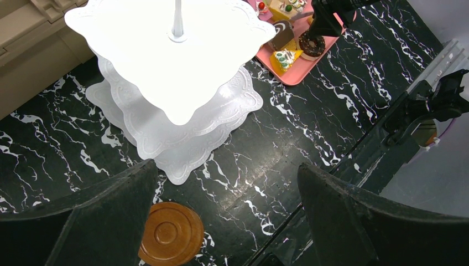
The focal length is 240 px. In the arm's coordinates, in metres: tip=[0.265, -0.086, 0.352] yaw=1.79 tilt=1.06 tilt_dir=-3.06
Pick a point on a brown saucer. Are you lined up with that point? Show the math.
Brown saucer: pixel (173, 234)
Where the gripper would land, going straight down: (187, 171)
Gap right in the picture ≈ -0.023 m
Gap up in the picture ≈ -0.110 m
Picture right, in the arm's axes = (cos(yaw), sin(yaw)) = (cos(1.79), sin(1.79)) = (-0.217, 0.976)
Picture up, in the arm's axes = (-sin(yaw), cos(yaw)) = (-0.976, -0.217)
Move = gap right × picture right + gap up × picture up = -0.023 × (-0.217, 0.976) + (-0.110) × (-0.976, -0.217) = (0.112, 0.001) m
New position = tip + move = (0.265, -0.086) + (0.112, 0.001) = (0.377, -0.085) m
Length of the move = √(0.112² + 0.001²) = 0.112 m
Lined up (within 0.02 m)? 0.112 ≥ 0.02, so no
